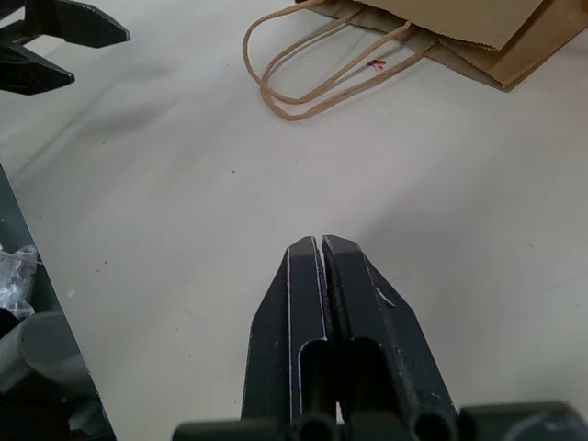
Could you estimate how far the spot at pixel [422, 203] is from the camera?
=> 0.162 m
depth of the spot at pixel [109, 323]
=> 0.185 m
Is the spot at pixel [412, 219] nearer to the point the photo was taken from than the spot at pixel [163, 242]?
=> yes
